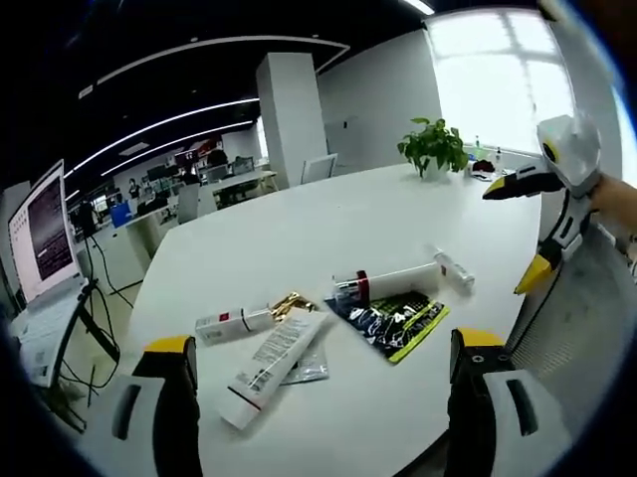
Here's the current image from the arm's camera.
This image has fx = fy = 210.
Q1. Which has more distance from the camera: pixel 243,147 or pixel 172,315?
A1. pixel 243,147

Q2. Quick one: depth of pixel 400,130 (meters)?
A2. 2.47

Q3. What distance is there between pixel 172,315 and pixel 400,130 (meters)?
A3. 3.01

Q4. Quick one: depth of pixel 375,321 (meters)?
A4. 0.25

